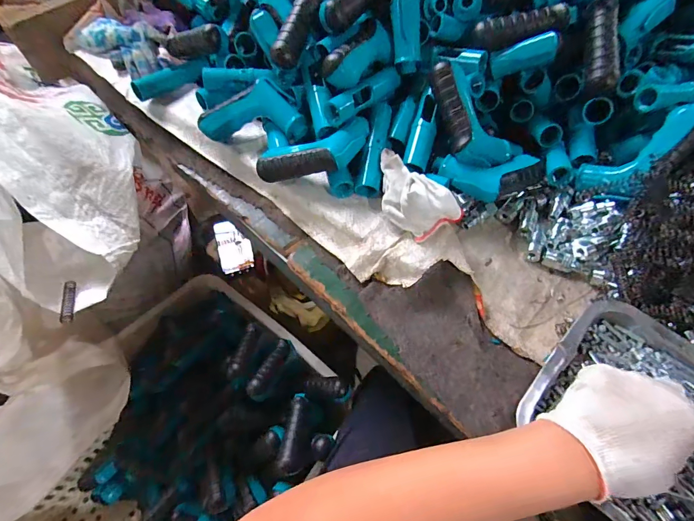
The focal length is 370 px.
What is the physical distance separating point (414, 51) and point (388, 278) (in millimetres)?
278

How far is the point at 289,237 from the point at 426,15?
33.9 cm

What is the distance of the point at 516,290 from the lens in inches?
17.26

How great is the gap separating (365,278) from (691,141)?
14.79 inches

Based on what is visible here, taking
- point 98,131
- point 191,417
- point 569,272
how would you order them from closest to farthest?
point 569,272
point 98,131
point 191,417

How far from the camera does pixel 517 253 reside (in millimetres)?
468

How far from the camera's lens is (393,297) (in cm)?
42.3

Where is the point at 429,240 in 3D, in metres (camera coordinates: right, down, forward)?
(0.094, -0.022, 0.425)

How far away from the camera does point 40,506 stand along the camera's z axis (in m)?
0.745

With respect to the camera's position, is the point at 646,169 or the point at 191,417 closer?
the point at 646,169

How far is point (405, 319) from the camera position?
407mm

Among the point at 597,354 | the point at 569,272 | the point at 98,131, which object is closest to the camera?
the point at 597,354

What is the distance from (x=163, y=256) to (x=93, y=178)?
0.799 feet

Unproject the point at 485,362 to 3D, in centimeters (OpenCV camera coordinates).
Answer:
(14.3, 10.5, 38.7)

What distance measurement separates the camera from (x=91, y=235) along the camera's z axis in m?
0.445

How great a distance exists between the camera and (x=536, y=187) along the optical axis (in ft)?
1.665

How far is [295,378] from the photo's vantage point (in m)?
0.619

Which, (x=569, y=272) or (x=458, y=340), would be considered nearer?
(x=458, y=340)

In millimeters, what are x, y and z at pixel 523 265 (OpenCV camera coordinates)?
(216, 6, 458)

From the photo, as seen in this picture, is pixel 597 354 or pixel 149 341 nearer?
pixel 597 354

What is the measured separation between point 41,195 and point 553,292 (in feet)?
1.990

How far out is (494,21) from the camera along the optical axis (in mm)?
452

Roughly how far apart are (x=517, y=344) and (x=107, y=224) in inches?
19.70
